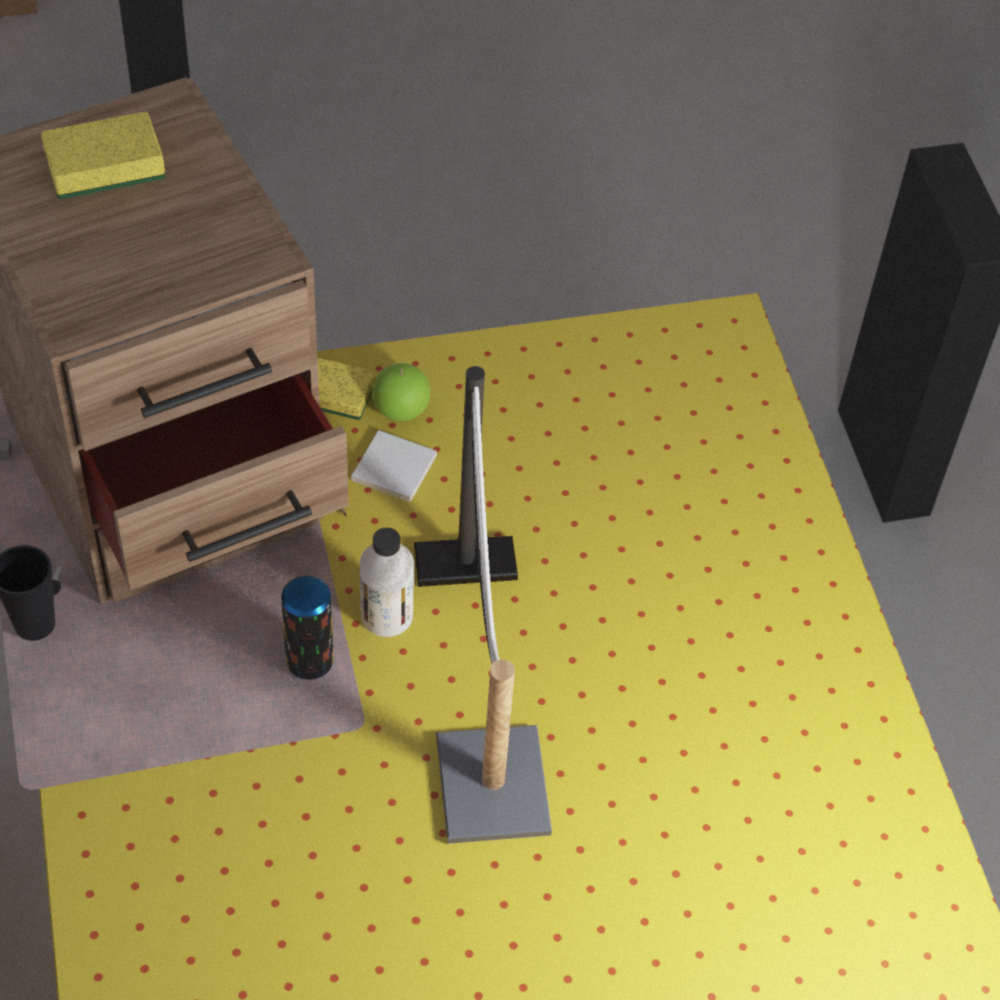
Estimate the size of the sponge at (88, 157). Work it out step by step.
Actual size ≈ 11.4 cm
Edges: (48, 166), (158, 144)
Apparent size = √((158 − 48)² + (166 − 144)²) = 112 px
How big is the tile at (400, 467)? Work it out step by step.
Actual size ≈ 7.7 cm
Edges: (364, 455), (424, 476)
Apparent size = √((424 − 364)² + (476 − 455)²) = 64 px
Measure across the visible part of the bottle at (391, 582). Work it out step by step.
Actual size ≈ 5.7 cm
Edges: (360, 582), (412, 582)
Apparent size = 412 − 360 = 52 px
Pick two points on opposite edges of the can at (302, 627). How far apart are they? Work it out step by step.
Actual size ≈ 5.0 cm
Edges: (284, 629), (331, 626)
Apparent size = √((331 − 284)² + (629 − 626)²) = 47 px
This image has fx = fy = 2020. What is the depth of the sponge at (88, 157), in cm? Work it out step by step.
Distance from the camera = focal length × actual size / apparent size = 2020 × 11.4 / 112 = 205.6 cm
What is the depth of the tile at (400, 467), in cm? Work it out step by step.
Distance from the camera = focal length × actual size / apparent size = 2020 × 7.7 / 64 = 243.0 cm
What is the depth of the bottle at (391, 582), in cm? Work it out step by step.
Distance from the camera = focal length × actual size / apparent size = 2020 × 5.7 / 52 = 221.4 cm
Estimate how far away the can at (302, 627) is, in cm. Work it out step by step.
Distance from the camera = focal length × actual size / apparent size = 2020 × 5.0 / 47 = 214.9 cm
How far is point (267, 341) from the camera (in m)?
2.062
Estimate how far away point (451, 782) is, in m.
2.149
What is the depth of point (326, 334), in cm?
376.8
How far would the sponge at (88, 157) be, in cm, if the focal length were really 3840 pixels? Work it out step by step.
Distance from the camera = focal length × actual size / apparent size = 3840 × 11.4 / 112 = 390.9 cm
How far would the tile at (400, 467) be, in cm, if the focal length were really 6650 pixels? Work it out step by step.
Distance from the camera = focal length × actual size / apparent size = 6650 × 7.7 / 64 = 800.1 cm
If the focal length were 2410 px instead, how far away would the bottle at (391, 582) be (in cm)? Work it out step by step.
Distance from the camera = focal length × actual size / apparent size = 2410 × 5.7 / 52 = 264.2 cm
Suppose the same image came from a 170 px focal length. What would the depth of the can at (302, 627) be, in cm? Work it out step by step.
Distance from the camera = focal length × actual size / apparent size = 170 × 5.0 / 47 = 18.1 cm
